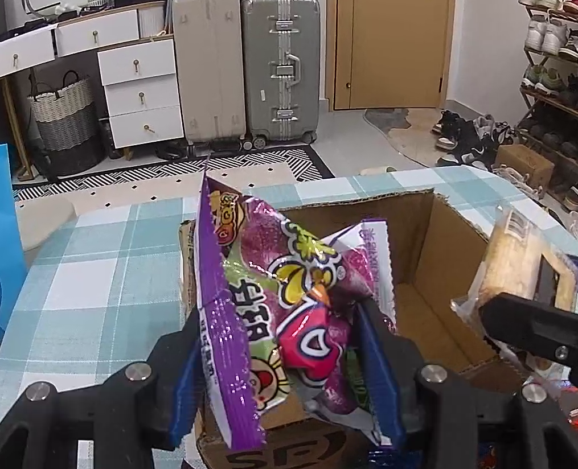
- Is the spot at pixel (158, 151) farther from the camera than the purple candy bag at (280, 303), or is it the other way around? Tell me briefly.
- Farther: the spot at pixel (158, 151)
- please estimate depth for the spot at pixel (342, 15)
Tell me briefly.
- Approximately 5.9 feet.
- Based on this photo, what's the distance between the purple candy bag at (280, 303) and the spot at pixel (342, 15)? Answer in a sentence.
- The distance is about 7.2 feet.
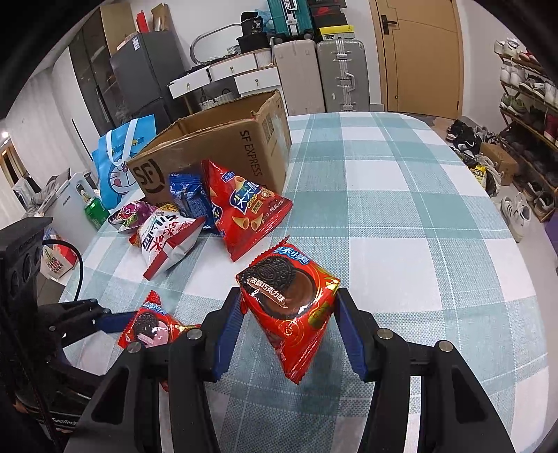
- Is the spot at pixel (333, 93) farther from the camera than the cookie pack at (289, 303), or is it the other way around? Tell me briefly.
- Farther: the spot at pixel (333, 93)
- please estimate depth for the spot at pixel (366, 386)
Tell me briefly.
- Approximately 0.4 feet.
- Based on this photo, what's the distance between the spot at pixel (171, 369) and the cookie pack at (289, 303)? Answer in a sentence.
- The distance is about 0.2 feet.
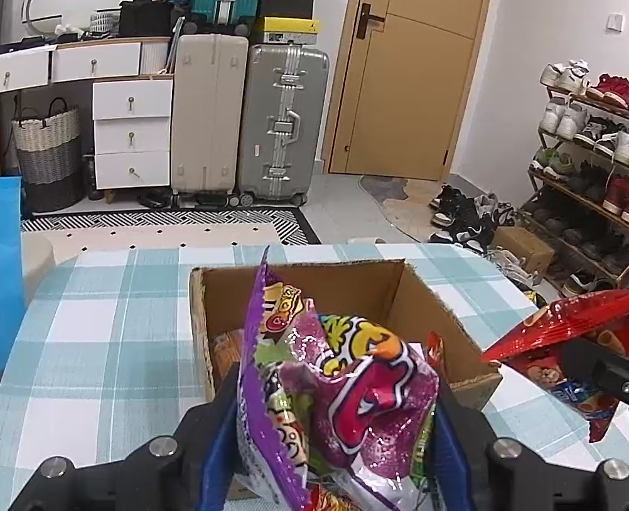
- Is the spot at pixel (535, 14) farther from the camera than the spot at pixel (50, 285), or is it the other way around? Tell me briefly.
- Farther: the spot at pixel (535, 14)
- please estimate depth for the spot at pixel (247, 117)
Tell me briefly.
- Approximately 5.2 feet.
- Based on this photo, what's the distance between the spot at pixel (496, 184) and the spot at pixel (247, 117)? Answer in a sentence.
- The distance is about 5.2 feet.
